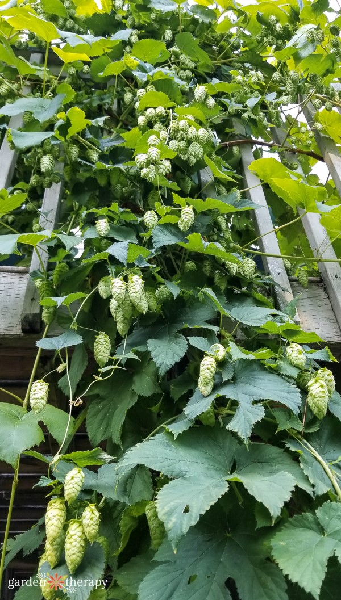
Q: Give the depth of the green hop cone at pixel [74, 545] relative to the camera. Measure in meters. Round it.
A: Depth: 0.57 meters.
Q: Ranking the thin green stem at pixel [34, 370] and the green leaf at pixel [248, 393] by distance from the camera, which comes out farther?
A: It would be the thin green stem.
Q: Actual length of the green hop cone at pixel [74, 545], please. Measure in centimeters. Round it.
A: 5 centimeters.
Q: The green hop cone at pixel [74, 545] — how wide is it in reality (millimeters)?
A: It's about 19 millimeters across.
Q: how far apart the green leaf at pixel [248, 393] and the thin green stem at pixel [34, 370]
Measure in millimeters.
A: Roughly 263 millimeters.
